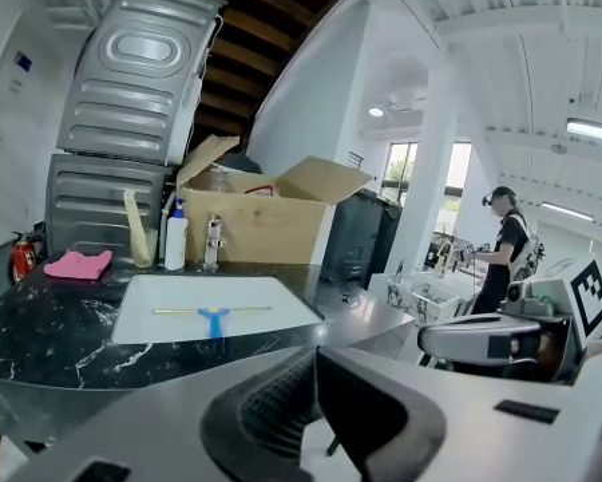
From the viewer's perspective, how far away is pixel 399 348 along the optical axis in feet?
1.739

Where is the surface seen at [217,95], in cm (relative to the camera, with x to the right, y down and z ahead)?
(-86.5, -149.3, 175.5)

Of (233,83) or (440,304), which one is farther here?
(233,83)

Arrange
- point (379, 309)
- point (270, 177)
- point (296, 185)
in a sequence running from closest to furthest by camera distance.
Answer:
point (379, 309) < point (296, 185) < point (270, 177)

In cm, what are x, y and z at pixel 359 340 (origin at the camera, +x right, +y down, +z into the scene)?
(12.3, 21.4, 39.1)

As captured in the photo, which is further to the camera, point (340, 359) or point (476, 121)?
point (476, 121)

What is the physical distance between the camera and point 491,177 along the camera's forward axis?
2.939m

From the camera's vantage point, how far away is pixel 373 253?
1.686 m

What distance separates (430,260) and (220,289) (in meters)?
2.029

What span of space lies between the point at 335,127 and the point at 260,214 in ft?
2.534

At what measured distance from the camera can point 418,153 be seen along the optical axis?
146.5 centimetres

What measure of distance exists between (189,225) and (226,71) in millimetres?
1832

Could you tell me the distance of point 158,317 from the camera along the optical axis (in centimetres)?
32.1

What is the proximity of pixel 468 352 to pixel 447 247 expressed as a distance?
2.141m

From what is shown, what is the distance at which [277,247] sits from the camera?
0.778 metres

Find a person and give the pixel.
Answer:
[506, 251]

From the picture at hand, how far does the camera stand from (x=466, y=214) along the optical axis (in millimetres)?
4277

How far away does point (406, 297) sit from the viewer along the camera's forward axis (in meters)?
0.976
